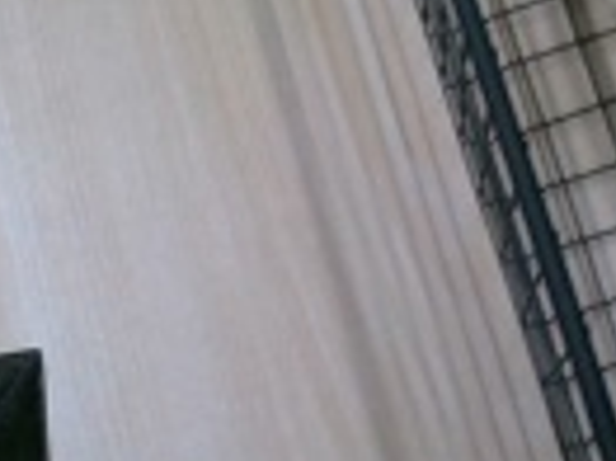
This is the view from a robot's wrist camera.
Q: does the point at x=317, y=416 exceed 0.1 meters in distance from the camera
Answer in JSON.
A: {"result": true}
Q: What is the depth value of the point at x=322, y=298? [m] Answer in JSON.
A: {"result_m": 0.217}
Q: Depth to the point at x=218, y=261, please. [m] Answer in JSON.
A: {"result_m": 0.222}
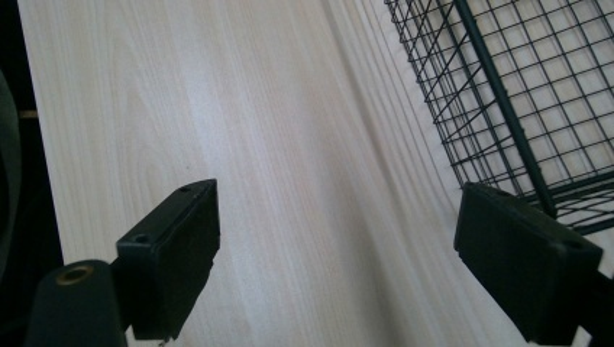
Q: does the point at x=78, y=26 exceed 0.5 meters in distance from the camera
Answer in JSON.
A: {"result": false}
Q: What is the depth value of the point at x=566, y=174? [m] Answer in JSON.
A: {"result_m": 0.167}
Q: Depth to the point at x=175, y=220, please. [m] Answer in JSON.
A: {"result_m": 0.072}
